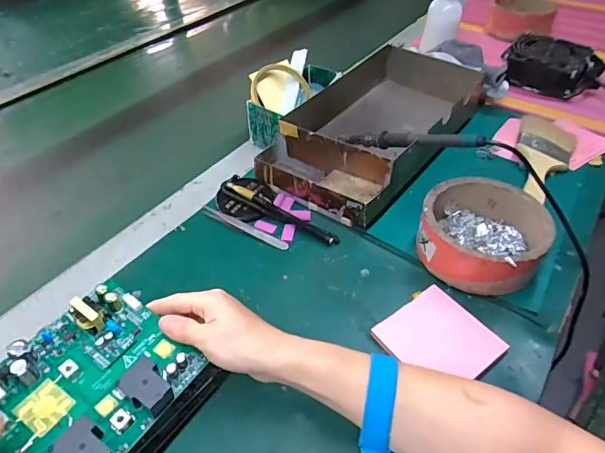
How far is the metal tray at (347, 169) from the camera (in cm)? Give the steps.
Edges: (434, 57), (298, 201)
Real size across the view ≈ 26.8 cm
Size in pixels = √((434 − 298)² + (201 − 57)²) = 198 px
Focal length ≈ 430 px
Distance = focal length × real size ÷ size in pixels = 430 × 26.8 ÷ 198 = 58.2 cm
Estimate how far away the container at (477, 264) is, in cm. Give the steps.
Edges: (416, 234), (556, 234)
Real size across the view ≈ 14.3 cm
Size in pixels = 556 − 416 = 140 px
Distance = focal length × real size ÷ size in pixels = 430 × 14.3 ÷ 140 = 43.9 cm
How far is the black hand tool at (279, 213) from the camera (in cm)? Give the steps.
Edges: (221, 184), (339, 242)
Real size across the view ≈ 15.1 cm
Size in pixels = √((339 − 221)² + (242 − 184)²) = 131 px
Distance = focal length × real size ÷ size in pixels = 430 × 15.1 ÷ 131 = 49.6 cm
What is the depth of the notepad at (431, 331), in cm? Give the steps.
Edges: (399, 308), (480, 375)
Real size across the view ≈ 9.4 cm
Size in pixels = √((480 − 399)² + (375 − 308)²) = 105 px
Distance = focal length × real size ÷ size in pixels = 430 × 9.4 ÷ 105 = 38.5 cm
